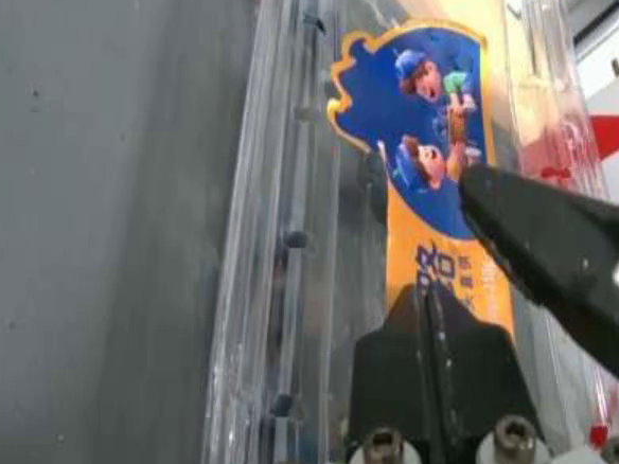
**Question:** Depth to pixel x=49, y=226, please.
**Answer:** 0.125 meters.

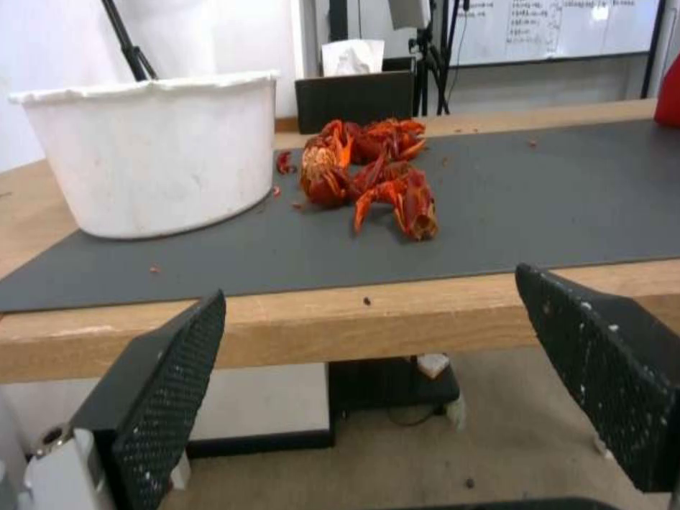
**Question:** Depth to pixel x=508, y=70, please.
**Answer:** 2.672 meters.

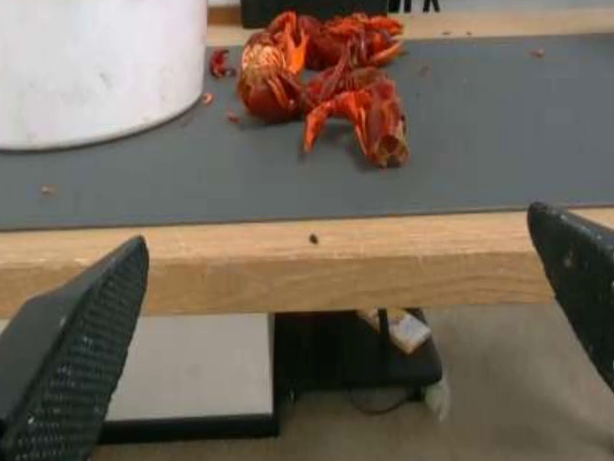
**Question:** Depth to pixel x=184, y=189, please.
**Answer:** 0.244 meters.

